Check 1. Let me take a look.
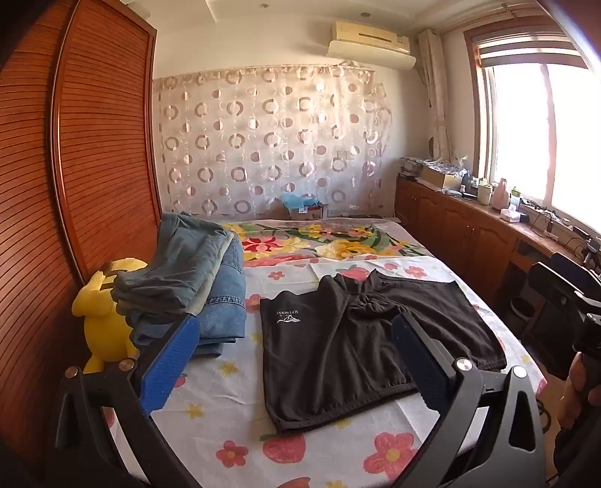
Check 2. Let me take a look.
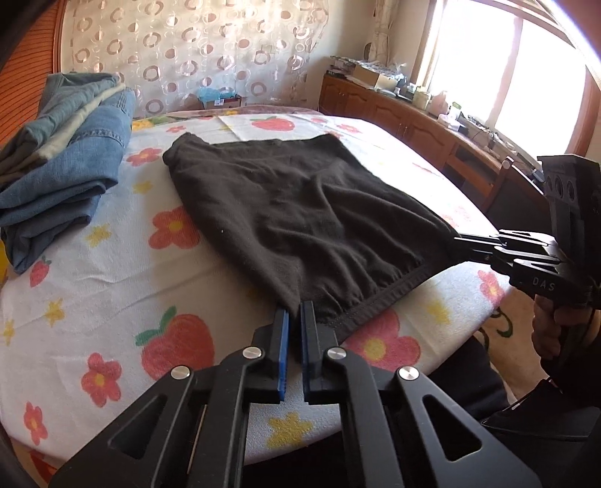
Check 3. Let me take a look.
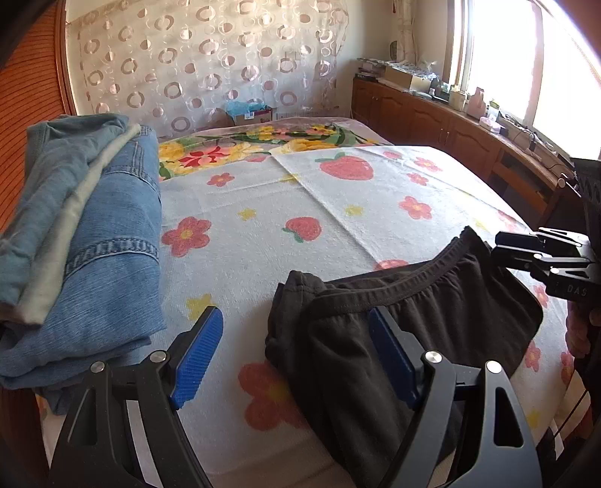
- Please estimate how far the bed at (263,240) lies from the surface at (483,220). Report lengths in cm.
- About 29.3 cm.
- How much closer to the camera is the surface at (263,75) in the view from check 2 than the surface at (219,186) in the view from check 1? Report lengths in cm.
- 46.1 cm.
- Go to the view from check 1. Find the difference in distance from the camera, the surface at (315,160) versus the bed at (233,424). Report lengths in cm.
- About 182.6 cm.
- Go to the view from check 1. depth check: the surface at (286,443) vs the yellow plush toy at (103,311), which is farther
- The yellow plush toy at (103,311).
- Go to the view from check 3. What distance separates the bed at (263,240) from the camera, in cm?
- About 21.0 cm.
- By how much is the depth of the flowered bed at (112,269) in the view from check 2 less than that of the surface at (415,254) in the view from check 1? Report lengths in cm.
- 101.9 cm.
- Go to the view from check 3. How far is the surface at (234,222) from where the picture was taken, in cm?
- About 22.6 cm.
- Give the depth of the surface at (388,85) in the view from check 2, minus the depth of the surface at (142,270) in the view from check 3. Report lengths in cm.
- 127.9 cm.
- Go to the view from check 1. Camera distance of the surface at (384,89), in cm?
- About 174.2 cm.
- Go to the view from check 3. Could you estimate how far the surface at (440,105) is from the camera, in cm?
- About 108.8 cm.
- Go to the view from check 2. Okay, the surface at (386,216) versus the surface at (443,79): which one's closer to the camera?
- The surface at (386,216).
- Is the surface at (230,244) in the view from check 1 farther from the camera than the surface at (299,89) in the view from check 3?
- No.
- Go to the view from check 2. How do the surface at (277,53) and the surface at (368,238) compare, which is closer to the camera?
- The surface at (368,238).
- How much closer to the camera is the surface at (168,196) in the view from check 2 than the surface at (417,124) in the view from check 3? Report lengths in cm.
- 109.9 cm.
